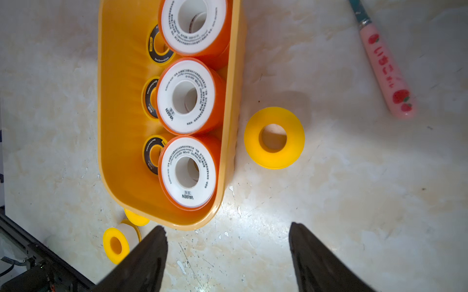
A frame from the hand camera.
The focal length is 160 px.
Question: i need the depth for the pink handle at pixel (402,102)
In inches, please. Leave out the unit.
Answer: 5.4

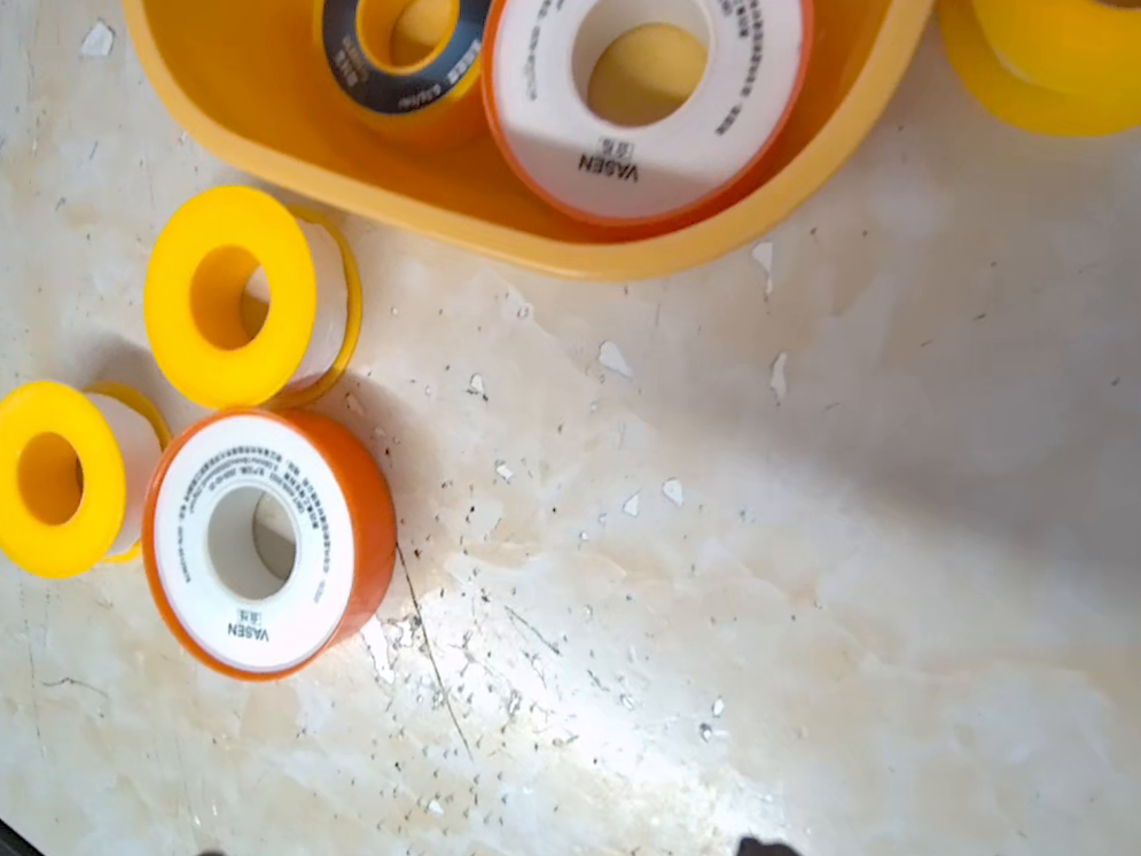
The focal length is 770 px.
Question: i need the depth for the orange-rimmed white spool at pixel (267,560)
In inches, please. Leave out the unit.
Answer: 9.0

